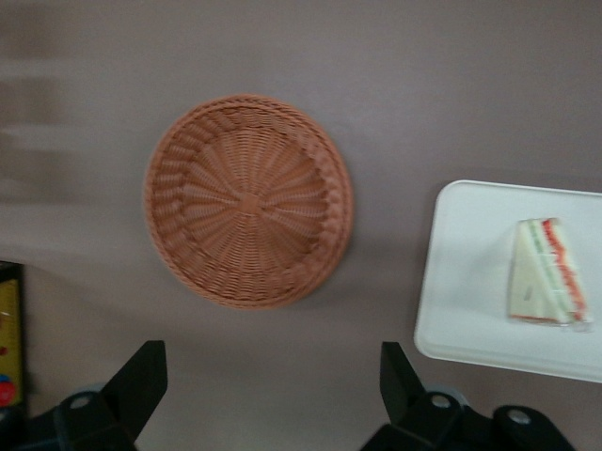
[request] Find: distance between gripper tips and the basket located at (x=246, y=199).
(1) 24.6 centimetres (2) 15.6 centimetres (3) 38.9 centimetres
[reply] (3) 38.9 centimetres
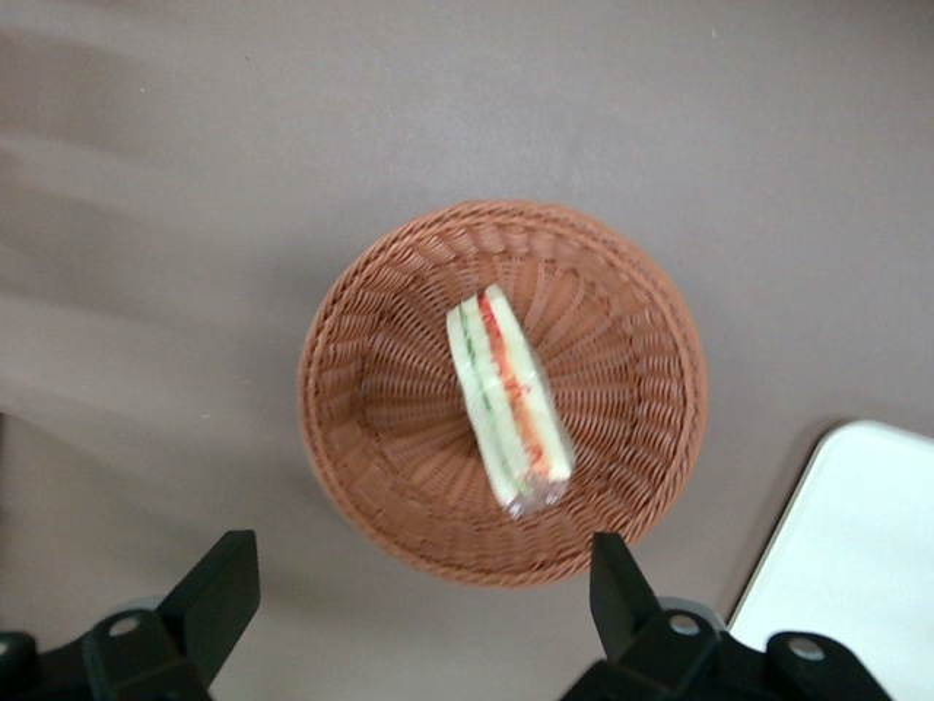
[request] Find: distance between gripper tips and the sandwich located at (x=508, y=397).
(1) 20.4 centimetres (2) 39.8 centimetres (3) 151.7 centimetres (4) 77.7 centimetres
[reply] (1) 20.4 centimetres
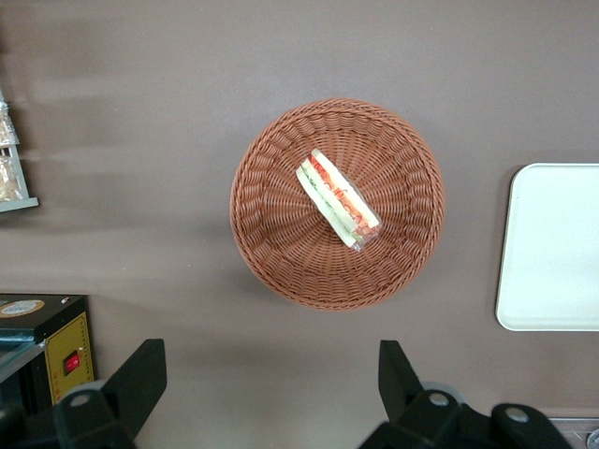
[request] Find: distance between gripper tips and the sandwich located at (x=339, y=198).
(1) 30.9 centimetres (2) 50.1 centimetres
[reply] (1) 30.9 centimetres
